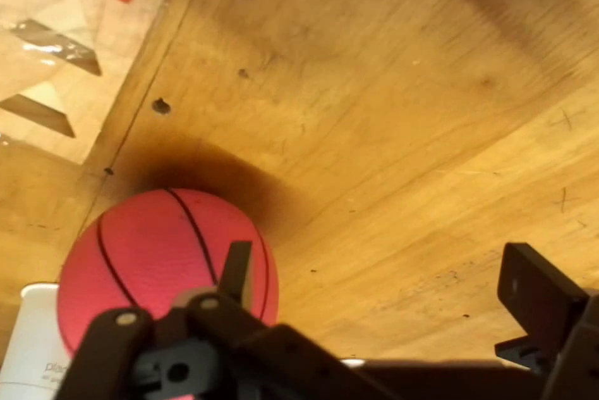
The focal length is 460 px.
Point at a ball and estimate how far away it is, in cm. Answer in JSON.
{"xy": [147, 254], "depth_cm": 21.4}
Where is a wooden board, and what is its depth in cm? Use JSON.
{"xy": [63, 32], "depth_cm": 17.7}
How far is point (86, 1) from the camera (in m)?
0.165
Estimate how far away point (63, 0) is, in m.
0.166
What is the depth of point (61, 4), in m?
0.167
